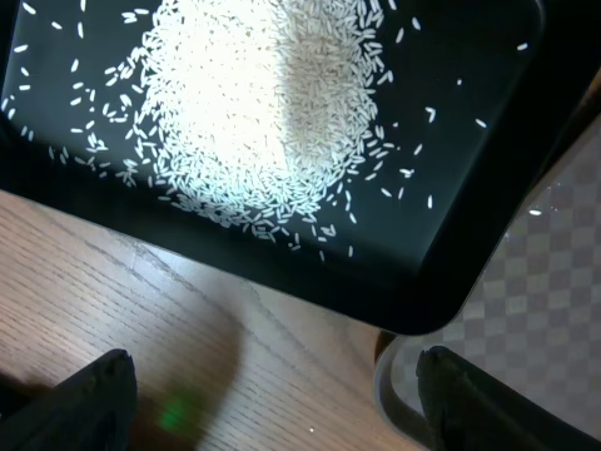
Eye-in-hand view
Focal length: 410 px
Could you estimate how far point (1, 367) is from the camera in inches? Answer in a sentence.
Relative to the camera, point (1, 367) sits at a depth of 9.8 in.
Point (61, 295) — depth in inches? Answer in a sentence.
From the look of it, point (61, 295) is 9.3 in from the camera.
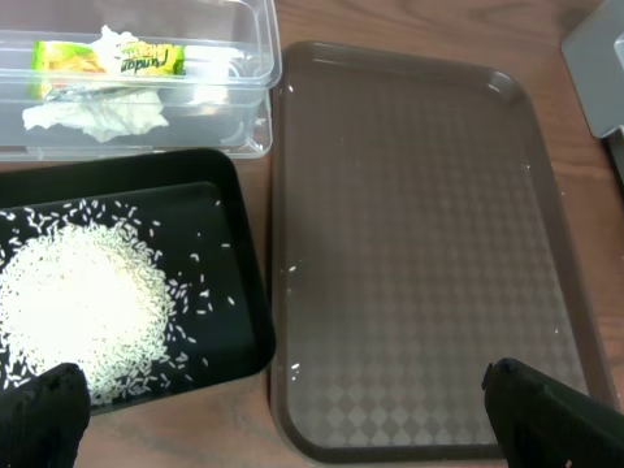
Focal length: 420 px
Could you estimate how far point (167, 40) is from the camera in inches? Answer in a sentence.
Relative to the camera, point (167, 40) sits at a depth of 16.1 in.
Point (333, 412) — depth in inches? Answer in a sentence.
From the look of it, point (333, 412) is 12.9 in from the camera.
